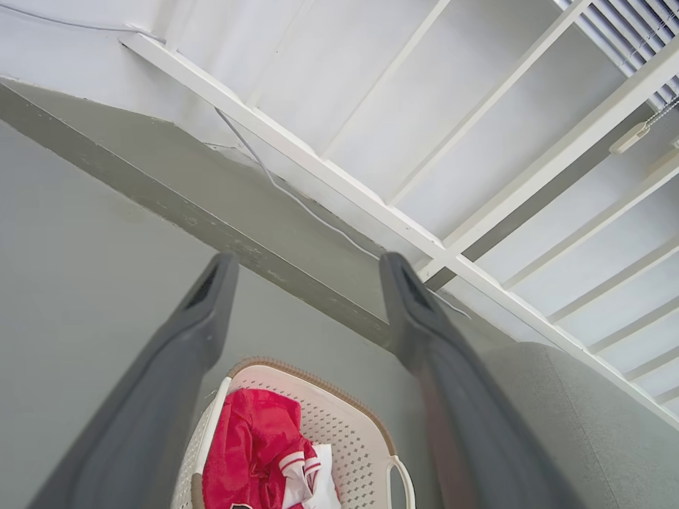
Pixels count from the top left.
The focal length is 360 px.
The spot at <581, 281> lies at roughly 109.4 cm from the camera.
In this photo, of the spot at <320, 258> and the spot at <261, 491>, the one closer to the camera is the spot at <261, 491>.
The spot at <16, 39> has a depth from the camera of 53.7 cm.
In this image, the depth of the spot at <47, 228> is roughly 54.5 cm.
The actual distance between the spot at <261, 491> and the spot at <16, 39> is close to 85.1 cm.
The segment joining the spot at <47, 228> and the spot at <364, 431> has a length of 61.9 cm.
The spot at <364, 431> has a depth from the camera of 56.7 cm.
